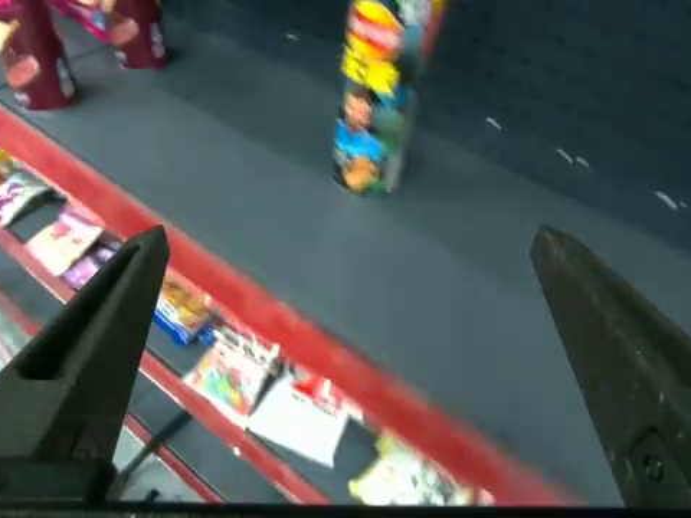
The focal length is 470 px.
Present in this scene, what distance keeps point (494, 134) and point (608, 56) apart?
0.121 metres

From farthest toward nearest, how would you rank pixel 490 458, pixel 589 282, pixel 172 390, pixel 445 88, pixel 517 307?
pixel 172 390
pixel 445 88
pixel 517 307
pixel 490 458
pixel 589 282

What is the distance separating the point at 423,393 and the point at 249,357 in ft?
1.527

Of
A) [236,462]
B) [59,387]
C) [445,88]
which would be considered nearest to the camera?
[59,387]

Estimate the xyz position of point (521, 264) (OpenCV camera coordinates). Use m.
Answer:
(0.158, 0.005, 0.439)

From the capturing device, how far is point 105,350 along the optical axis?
0.288 ft

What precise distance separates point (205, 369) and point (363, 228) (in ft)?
1.449

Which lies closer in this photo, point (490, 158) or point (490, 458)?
point (490, 458)

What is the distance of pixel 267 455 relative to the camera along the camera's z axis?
2.307 ft

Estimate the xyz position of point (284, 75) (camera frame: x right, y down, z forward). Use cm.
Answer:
(-7.9, -23.7, 61.2)

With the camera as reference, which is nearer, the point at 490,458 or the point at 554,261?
the point at 554,261

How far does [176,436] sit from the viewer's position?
3.554ft

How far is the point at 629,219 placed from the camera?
493 mm

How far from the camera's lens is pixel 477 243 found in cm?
44.7

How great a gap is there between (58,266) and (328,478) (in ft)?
2.011

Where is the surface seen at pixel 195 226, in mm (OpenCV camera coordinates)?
(-133, -29, 414)

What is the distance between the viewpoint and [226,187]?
458 mm

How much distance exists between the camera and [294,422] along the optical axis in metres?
0.712

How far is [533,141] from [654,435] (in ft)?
1.533

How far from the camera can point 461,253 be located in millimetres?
435

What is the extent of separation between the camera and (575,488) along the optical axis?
31.3cm

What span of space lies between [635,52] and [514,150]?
0.133 metres

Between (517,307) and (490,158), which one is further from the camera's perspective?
(490,158)
